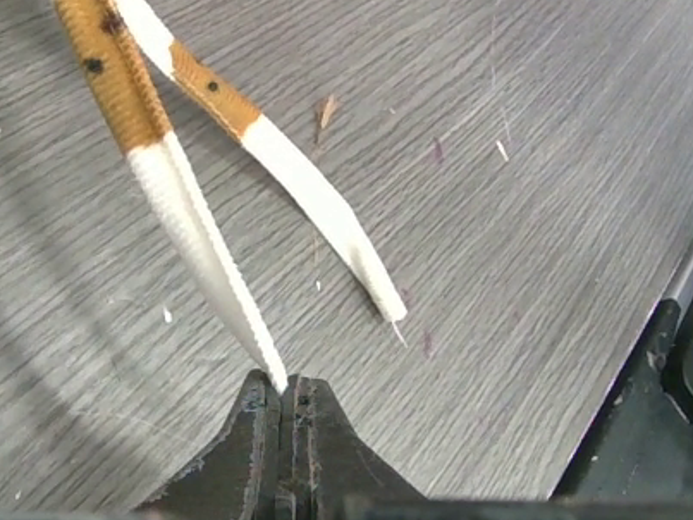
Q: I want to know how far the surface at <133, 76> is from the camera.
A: Roughly 12.9 cm from the viewpoint.
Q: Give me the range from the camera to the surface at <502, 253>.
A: It's roughly 27.3 cm from the lens.
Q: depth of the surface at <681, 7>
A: Maybe 43.4 cm.
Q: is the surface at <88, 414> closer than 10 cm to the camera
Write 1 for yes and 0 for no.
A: 0
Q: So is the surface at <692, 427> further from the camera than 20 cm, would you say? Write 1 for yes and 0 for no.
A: 1
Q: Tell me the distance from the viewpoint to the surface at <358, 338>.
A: 22.1 cm from the camera.
